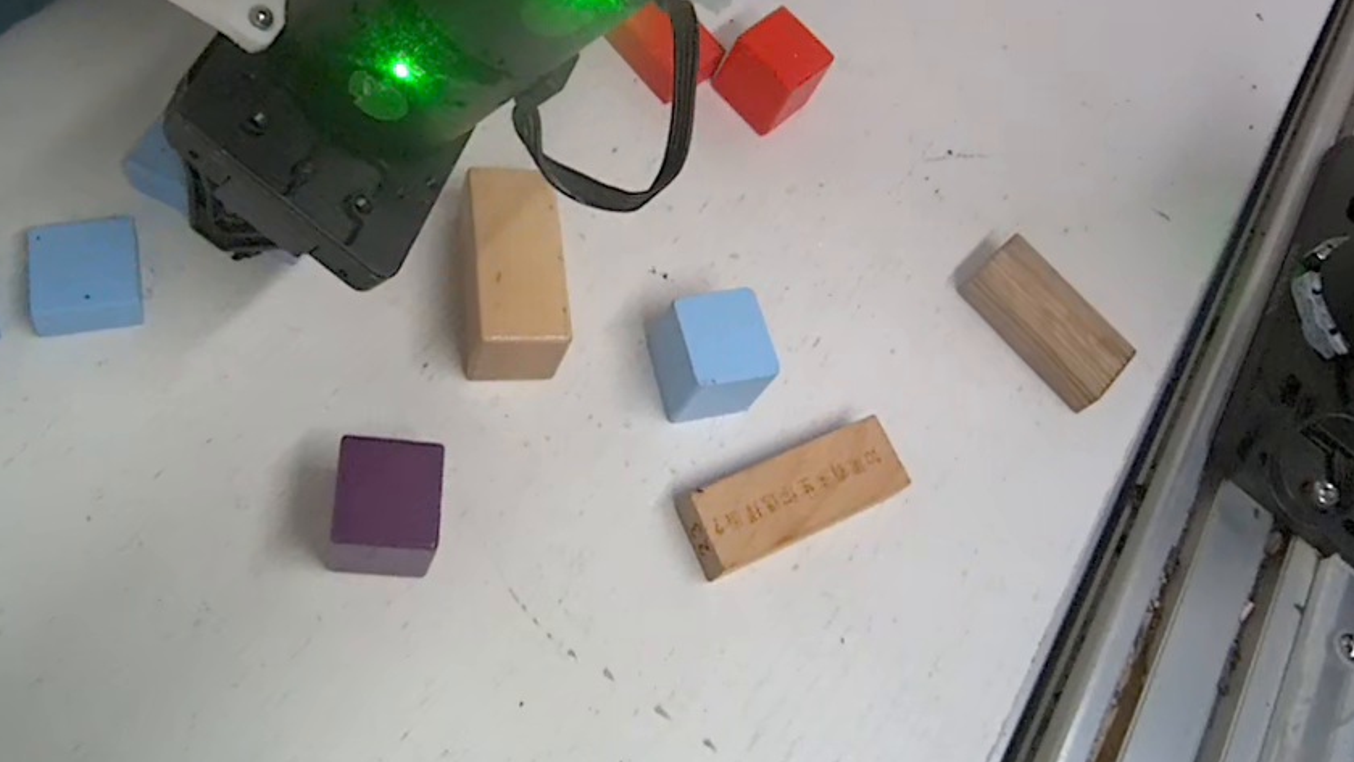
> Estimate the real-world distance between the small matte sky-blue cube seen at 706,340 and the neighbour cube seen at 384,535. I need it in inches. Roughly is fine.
My estimate is 5 in.
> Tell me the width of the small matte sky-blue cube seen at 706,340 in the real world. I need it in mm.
About 38 mm.
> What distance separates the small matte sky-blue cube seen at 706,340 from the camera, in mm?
I'd say 347 mm.
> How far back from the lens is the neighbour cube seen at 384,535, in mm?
The camera is 296 mm from the neighbour cube seen at 384,535.
